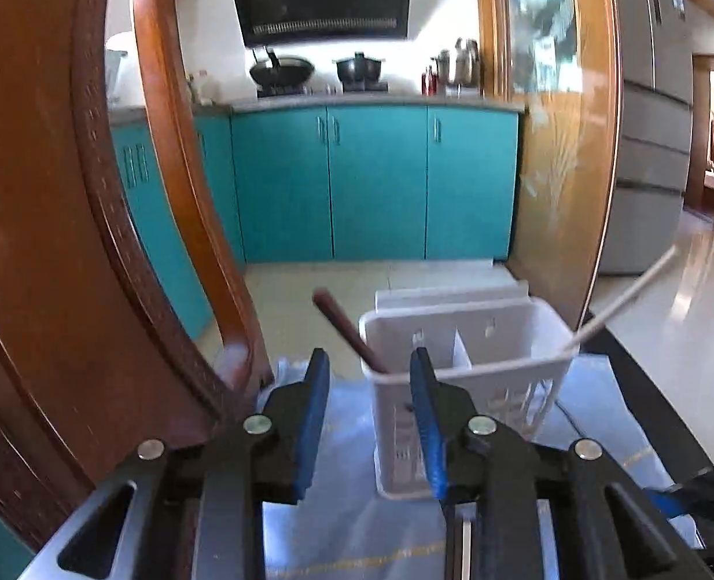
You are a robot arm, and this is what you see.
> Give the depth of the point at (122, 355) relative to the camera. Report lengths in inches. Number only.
6.1
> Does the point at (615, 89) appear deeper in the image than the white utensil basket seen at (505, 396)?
yes
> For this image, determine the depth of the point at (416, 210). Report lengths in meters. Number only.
1.532
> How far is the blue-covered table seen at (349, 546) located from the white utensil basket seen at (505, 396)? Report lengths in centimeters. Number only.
17.1
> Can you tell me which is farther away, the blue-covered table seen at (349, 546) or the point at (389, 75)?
point at (389, 75)
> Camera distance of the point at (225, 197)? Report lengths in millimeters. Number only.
1345
